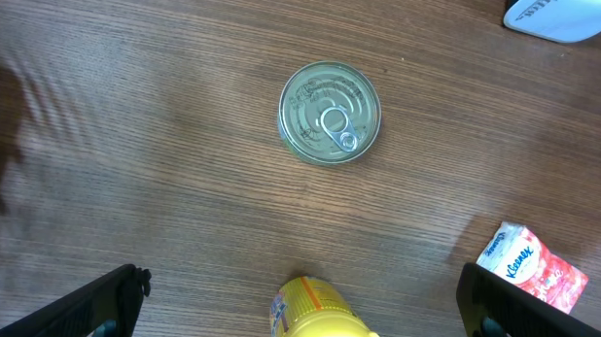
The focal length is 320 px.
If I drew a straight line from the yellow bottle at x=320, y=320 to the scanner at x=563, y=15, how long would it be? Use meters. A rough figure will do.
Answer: 0.31 meters.
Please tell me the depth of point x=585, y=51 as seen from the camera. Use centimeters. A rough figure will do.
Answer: 30 centimeters.
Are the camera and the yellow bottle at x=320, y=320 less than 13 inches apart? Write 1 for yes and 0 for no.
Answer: 1
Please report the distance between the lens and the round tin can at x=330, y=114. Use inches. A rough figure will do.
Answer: 9 inches.
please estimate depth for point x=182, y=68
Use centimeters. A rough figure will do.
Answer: 25 centimeters.
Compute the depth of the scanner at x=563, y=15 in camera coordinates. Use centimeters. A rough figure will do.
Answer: 26 centimeters.
